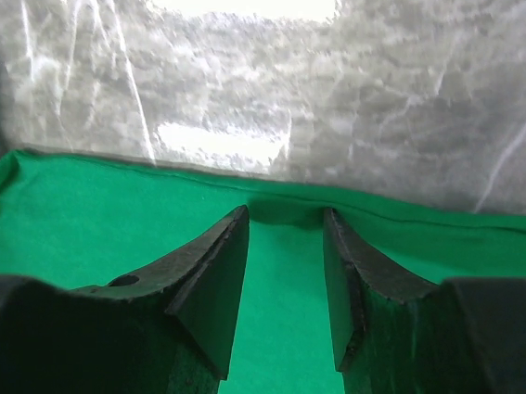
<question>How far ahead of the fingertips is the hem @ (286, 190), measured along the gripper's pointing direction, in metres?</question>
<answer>approx. 0.008 metres</answer>
